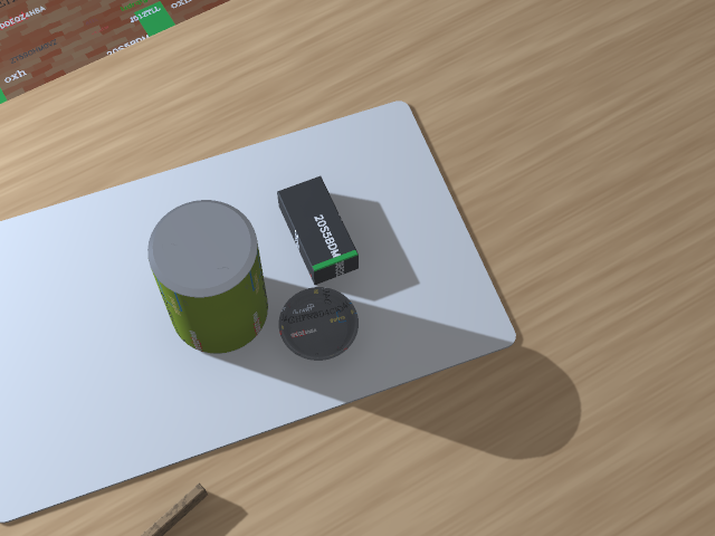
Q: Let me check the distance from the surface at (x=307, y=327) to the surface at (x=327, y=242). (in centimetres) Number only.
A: 6.7
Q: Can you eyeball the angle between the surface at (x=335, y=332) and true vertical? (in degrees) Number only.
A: 90
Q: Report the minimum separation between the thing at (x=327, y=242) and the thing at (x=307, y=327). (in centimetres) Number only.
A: 0.8
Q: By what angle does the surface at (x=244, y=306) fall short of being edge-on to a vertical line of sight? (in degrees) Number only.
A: 0
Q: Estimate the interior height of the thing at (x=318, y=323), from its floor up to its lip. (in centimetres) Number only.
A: 1.0
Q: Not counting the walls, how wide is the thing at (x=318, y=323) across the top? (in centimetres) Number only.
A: 5.6
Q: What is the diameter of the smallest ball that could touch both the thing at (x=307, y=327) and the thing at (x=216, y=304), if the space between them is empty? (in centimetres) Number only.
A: 1.1
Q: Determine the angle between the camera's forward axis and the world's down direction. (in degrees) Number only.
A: 26
